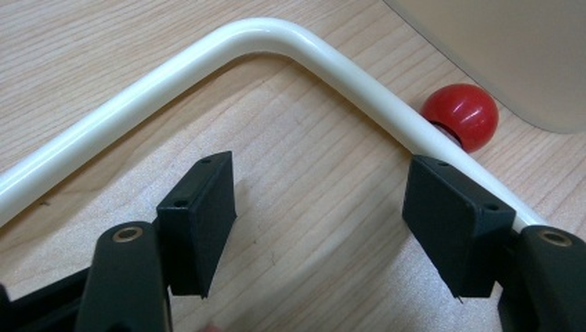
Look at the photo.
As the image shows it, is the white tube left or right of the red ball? left
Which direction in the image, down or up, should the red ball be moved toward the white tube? up
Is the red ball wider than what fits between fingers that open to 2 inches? no
